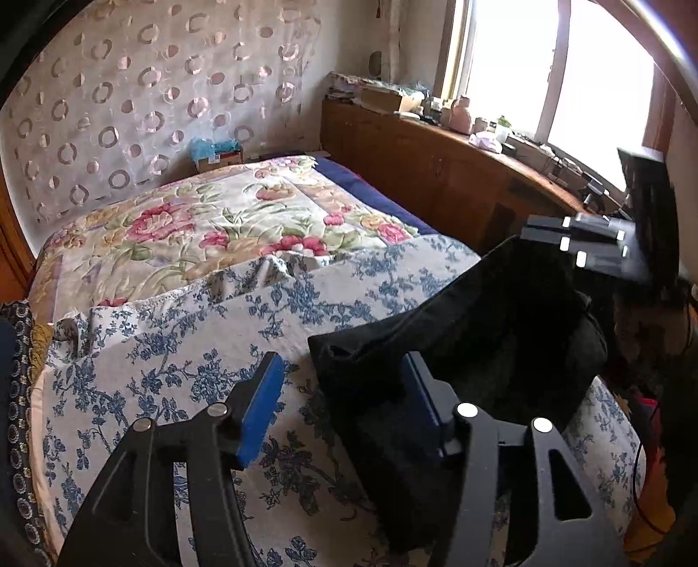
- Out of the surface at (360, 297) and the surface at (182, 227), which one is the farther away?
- The surface at (182, 227)
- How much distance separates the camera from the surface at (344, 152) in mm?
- About 1764 millimeters
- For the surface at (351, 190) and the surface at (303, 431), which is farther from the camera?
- The surface at (351, 190)
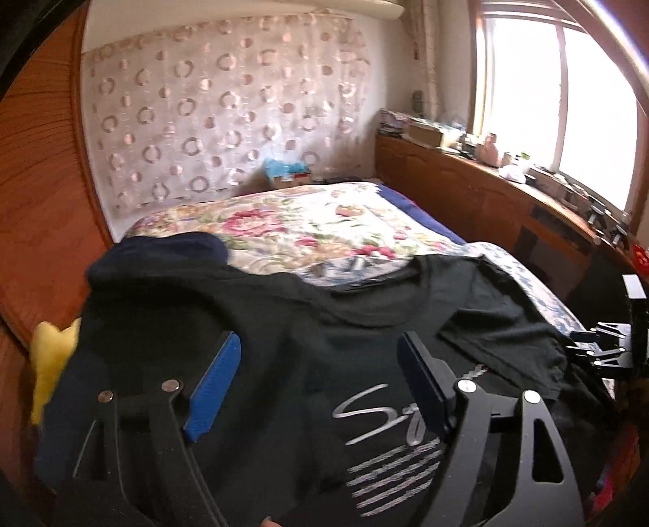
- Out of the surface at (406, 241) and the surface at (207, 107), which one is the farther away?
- The surface at (207, 107)
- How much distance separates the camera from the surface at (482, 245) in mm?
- About 423 millimeters
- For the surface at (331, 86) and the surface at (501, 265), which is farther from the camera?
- The surface at (331, 86)
